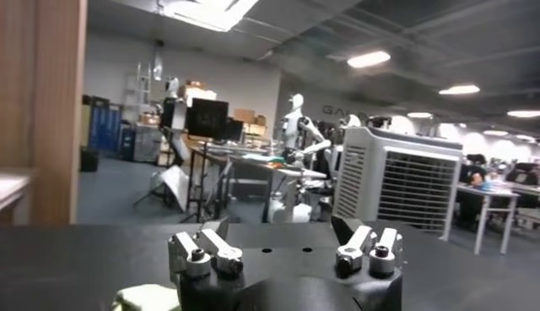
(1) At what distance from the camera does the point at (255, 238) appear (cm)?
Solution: 63.6 centimeters
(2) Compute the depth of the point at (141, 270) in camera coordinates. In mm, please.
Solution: 446 millimeters
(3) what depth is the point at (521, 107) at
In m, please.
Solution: 7.078 meters
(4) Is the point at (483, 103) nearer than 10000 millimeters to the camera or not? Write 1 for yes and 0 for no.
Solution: 1
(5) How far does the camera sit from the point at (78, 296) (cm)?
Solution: 36.4 centimeters
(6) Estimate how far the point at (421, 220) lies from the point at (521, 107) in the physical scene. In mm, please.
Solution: 8167 millimeters
